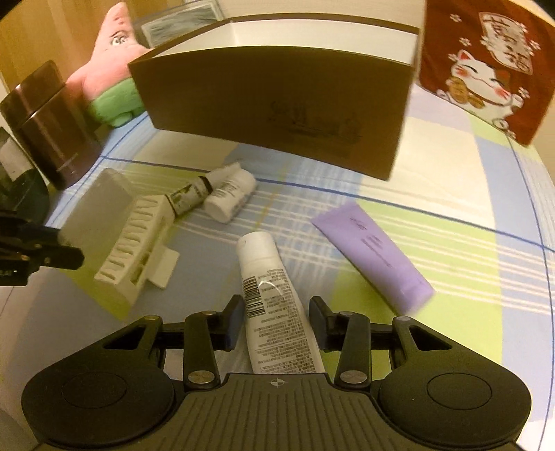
Input: The white tube at (267, 277) or the brown box at (277, 104), farther from camera? Answer in JSON.
Output: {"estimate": "brown box"}
Input: Let me know the depth of the ridged tray at (135, 239). (Unit: inches) Answer in JSON.
Output: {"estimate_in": 6.7}
Input: What depth would a depth sensor at the camera report for point (472, 166)? (Unit: inches) Answer in JSON.
Output: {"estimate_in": 9.1}
Input: Is point (178, 375) at less than 2.8 inches from the camera? Answer in JSON.
Output: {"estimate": false}
Input: Tell me the distance from the viewpoint to point (426, 48). (Unit: inches) Answer in JSON.
Output: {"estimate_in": 10.9}
